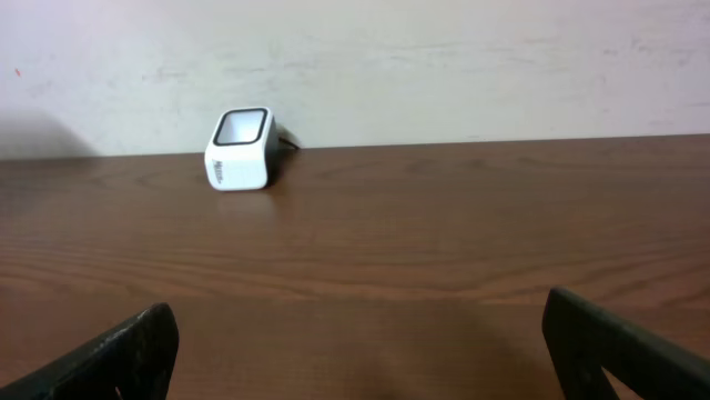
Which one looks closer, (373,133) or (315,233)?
(315,233)

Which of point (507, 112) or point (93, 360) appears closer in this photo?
point (93, 360)

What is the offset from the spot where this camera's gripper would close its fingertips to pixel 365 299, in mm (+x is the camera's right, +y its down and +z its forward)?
(13, 56, 228)

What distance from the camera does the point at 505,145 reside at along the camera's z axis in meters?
0.57

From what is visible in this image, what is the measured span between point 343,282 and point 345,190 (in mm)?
178

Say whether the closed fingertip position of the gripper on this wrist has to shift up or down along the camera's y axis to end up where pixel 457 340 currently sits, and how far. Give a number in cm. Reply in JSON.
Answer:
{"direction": "down", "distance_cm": 7.5}

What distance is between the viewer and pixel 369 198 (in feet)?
1.54

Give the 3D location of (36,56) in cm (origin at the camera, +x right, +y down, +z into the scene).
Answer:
(-54.1, -24.4, 61.2)

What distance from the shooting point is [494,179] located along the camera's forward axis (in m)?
0.48

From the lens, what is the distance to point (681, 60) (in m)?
0.51

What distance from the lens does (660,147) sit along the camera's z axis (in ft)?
1.71

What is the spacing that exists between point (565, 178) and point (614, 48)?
0.694ft

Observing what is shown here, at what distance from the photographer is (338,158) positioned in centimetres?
58.6

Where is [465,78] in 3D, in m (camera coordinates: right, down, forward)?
(0.174, -0.183, 0.548)

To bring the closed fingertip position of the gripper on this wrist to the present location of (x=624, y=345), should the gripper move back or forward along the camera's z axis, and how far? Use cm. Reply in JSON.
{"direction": "back", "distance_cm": 2.7}

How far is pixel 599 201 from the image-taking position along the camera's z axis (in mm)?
417

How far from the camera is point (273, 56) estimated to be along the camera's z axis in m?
0.56

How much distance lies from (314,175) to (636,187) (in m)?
0.42

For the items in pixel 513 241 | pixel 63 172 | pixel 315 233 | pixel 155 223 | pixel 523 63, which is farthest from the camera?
pixel 63 172

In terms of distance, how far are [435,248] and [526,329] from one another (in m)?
0.12

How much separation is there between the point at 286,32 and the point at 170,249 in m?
0.35

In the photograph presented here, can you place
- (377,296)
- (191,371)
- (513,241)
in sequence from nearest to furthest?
(191,371) → (377,296) → (513,241)

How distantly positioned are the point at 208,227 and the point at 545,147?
1.646 feet

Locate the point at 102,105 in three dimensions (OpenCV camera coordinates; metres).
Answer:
(-0.449, -0.168, 0.644)

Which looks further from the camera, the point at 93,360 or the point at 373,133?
the point at 373,133

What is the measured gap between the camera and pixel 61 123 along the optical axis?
67.4 cm

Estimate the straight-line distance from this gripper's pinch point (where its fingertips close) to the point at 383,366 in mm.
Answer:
194
